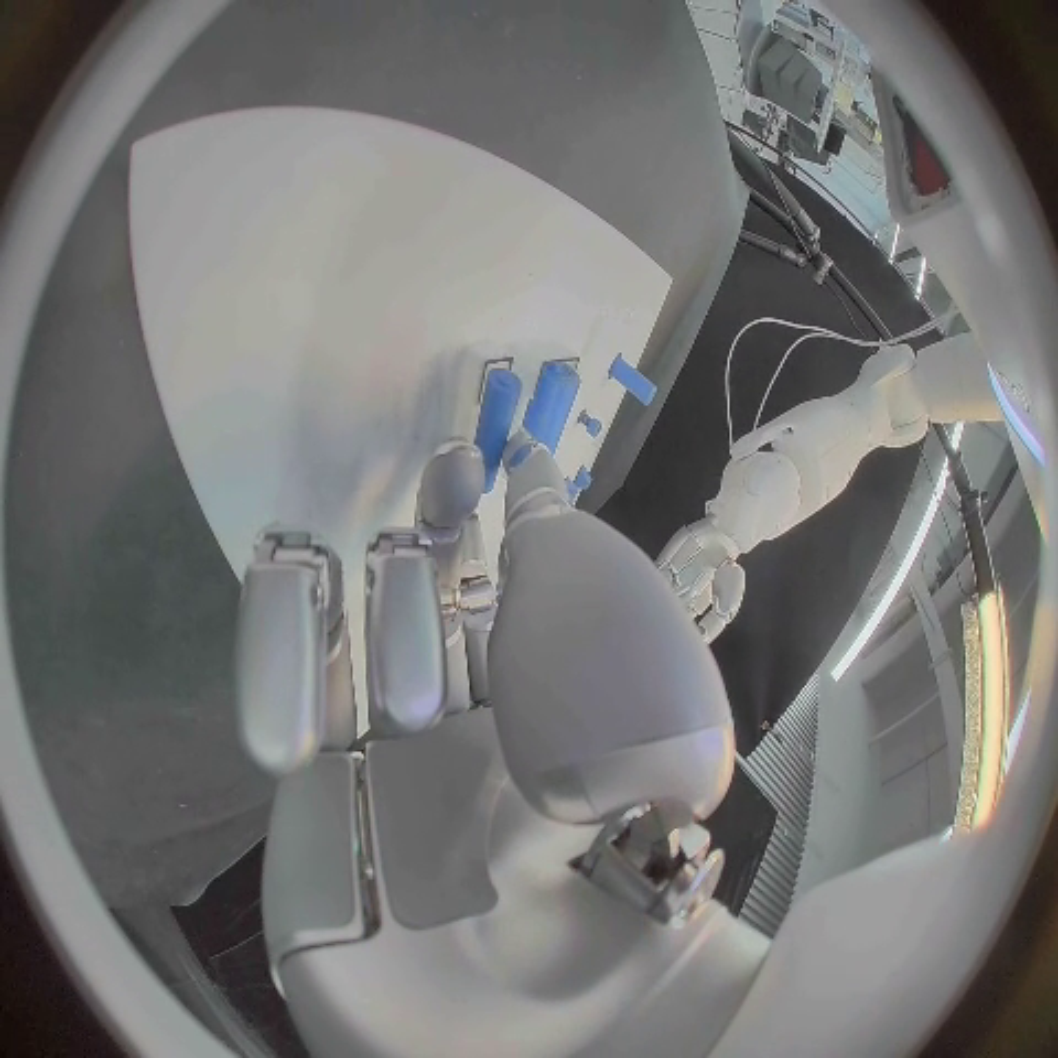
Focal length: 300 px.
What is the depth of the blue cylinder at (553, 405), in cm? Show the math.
Actual size ~ 2.2 cm
Opposite edges: (532, 398), (570, 412)
Size in pixels = sqrt((570 - 532)**2 + (412 - 398)**2) = 40 px
Distance from the camera = focal length * actual size / size in pixels = 300 * 2.2 / 40 = 16.5 cm
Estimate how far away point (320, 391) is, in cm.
8.0
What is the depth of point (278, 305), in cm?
5.6
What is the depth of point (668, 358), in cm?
44.1
